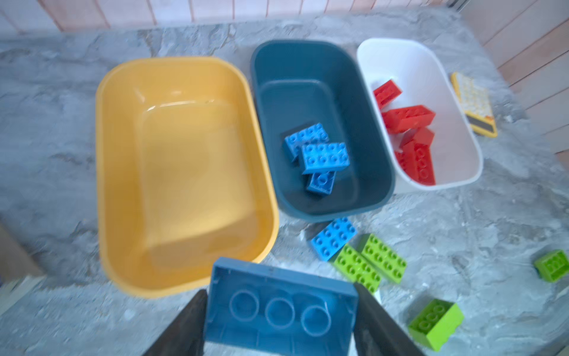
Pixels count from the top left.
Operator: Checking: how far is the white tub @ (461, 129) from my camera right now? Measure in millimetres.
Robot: about 318mm
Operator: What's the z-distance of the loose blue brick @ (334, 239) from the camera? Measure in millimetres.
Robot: about 267mm
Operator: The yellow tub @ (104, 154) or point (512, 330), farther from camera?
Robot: point (512, 330)
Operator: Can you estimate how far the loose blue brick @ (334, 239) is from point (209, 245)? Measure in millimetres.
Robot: about 163mm
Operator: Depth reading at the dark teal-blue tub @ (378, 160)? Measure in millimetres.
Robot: about 277mm
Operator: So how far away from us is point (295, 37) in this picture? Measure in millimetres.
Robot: about 383mm
